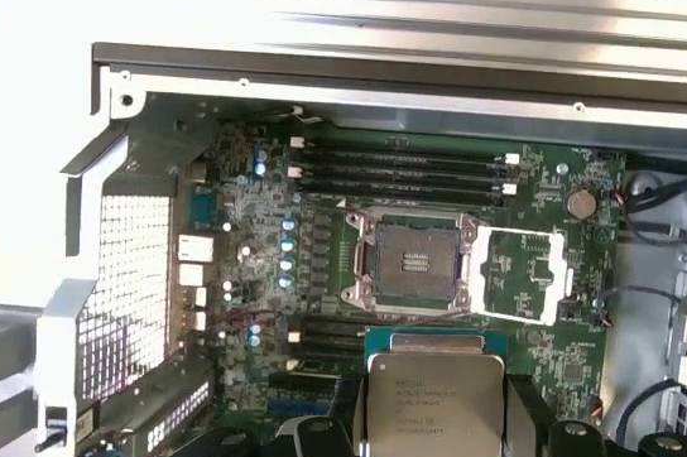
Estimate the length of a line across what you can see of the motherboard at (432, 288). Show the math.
True size ≈ 27.6 cm
Edge pixels: (218, 268), (595, 304)
Apparent size = √((595 − 218)² + (304 − 268)²) = 379 px
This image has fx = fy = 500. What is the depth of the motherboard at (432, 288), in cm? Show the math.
Depth = focal length × true size ÷ apparent size = 500 × 27.6 ÷ 379 = 36.4 cm
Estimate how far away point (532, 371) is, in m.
0.368
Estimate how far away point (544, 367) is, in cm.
36.8
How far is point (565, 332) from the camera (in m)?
0.366
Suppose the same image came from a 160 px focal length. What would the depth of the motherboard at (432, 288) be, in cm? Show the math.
Depth = focal length × true size ÷ apparent size = 160 × 27.6 ÷ 379 = 11.7 cm
